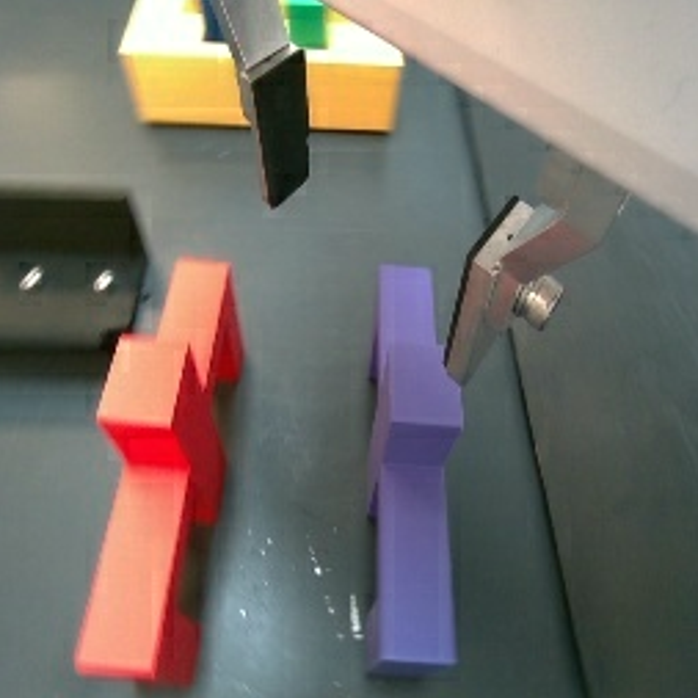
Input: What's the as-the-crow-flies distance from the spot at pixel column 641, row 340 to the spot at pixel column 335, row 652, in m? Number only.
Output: 0.218
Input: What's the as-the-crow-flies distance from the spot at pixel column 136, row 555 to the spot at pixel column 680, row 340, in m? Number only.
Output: 0.285
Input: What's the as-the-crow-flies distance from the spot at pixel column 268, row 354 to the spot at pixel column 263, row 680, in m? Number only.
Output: 0.150
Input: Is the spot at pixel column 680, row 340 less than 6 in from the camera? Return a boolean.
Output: false
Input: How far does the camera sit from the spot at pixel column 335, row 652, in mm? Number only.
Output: 229
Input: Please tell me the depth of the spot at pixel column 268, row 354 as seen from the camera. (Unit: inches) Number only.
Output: 11.9
